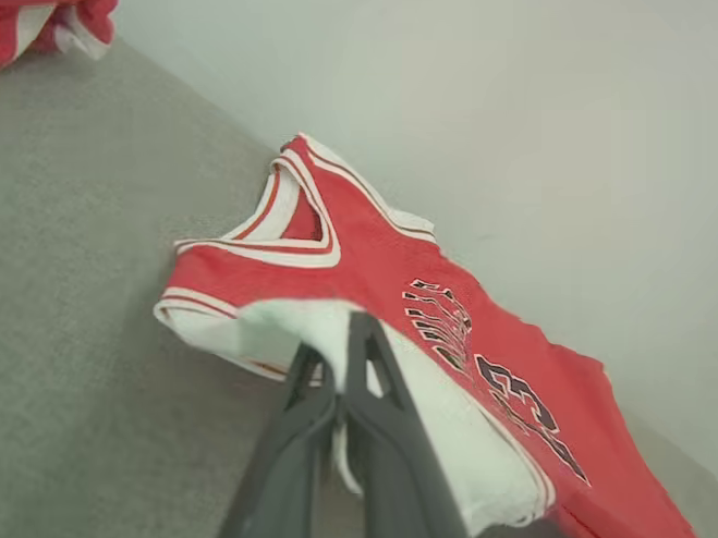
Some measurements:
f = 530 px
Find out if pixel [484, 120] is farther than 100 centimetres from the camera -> No
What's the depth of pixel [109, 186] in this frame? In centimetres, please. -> Around 26.3 centimetres
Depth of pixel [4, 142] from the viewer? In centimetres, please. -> Around 23.8 centimetres
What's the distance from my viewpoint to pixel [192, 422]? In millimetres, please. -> Around 208 millimetres
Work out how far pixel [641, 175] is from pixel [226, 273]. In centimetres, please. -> Around 51.1 centimetres
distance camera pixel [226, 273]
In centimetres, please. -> Around 24.3 centimetres
